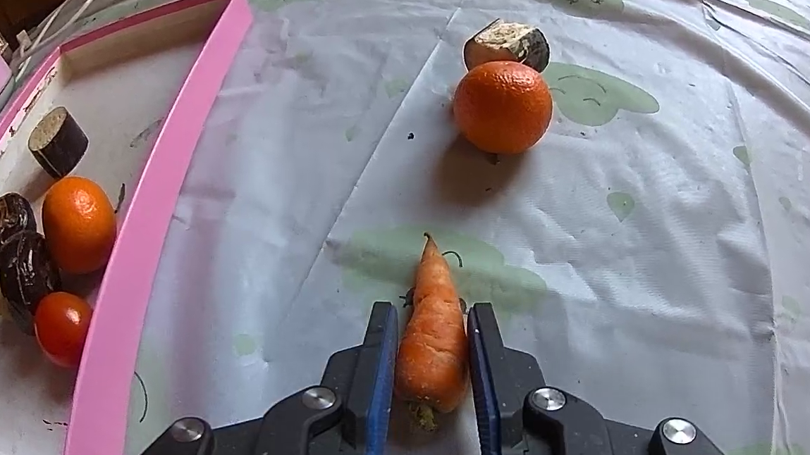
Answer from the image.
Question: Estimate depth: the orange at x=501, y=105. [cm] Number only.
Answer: 15.7

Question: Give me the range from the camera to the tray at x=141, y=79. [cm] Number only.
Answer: 24.0

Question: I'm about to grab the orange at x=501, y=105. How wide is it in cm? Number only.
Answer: 3.9

